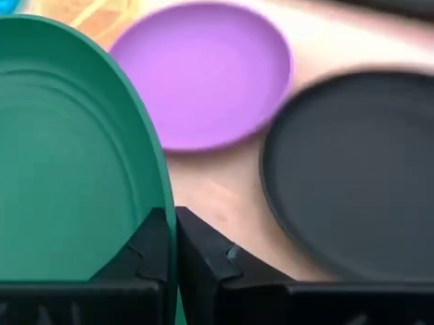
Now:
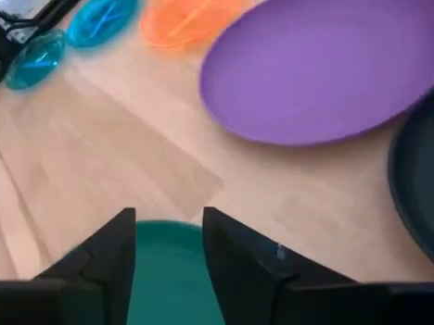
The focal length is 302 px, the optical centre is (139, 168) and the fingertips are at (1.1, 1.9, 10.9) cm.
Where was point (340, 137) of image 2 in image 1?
[226, 141]
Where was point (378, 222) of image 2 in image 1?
[255, 215]
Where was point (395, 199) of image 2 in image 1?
[266, 196]
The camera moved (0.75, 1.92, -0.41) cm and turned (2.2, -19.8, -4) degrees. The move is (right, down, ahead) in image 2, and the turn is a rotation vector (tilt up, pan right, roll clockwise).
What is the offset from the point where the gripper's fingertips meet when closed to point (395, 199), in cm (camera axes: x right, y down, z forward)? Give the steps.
In image 1: (266, 196)
Lens distortion: small
Corrected for the turn = (266, 196) rotated by (-2.2, 19.8, 4) degrees = (414, 232)
Shift in y = 232 - 199 = 33 px
Pixels from centre = 232 - 168 = 64 px
Depth = (focal length * move down - pixels from centre * move ahead) / shift = (302 * 1.92 - 64 * (-0.41)) / 33 = (579.84 - (-26.24)) / 33 = 606.08 / 33 = 18.4 cm
Right of the camera ~ 15.8 cm
Down from the camera ~ 1.9 cm
From the fingertips = (right, down, depth) - fingertips = (15.8, 1.9, 18.4) - (1.1, 1.9, 10.9) = (14.7, 0.0, 7.5) cm
Between the fingers? no
